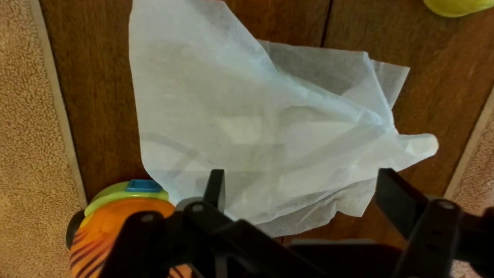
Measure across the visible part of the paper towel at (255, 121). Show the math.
Actual span: about 19.0 cm
Endpoints: (133, 81), (401, 169)
Span in the image = sqrt((401 - 133)^2 + (169 - 81)^2) = 282 px
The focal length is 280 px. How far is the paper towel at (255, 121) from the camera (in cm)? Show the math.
Distance = focal length * actual span / span in the image = 280 * 19.0 / 282 = 18.9 cm
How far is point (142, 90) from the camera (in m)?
0.19
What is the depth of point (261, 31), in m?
0.18
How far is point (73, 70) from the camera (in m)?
0.18
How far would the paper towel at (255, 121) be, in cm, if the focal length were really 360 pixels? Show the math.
Distance = focal length * actual span / span in the image = 360 * 19.0 / 282 = 24.3 cm
